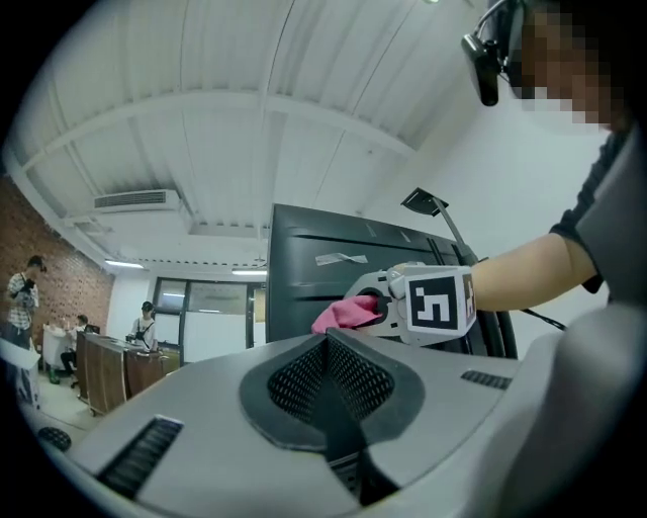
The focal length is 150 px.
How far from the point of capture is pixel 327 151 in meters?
1.31

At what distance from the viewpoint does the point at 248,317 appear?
3228mm

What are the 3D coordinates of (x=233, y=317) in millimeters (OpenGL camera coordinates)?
(-2215, -1450, -3269)

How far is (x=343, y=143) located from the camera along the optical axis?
4.096 ft

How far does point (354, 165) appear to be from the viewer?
58.37 inches

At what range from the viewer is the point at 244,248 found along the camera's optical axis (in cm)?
260.3

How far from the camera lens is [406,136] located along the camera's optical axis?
118.5cm

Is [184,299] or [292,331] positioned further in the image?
[184,299]

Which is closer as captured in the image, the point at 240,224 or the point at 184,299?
the point at 240,224

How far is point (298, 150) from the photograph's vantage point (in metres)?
1.26

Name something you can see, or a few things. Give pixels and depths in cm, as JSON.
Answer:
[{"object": "cloth", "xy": [345, 315], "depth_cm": 21.4}, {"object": "screen", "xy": [324, 273], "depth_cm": 29.9}]

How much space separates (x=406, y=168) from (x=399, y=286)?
1.69 m

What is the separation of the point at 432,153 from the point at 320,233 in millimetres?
1499

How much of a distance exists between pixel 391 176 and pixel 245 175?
160.9 centimetres

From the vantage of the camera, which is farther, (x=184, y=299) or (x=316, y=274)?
(x=184, y=299)

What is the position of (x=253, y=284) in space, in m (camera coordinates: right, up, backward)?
(-1.740, -0.666, -3.536)

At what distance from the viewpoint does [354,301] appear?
21.6 centimetres

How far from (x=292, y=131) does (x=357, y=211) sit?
1.39 meters
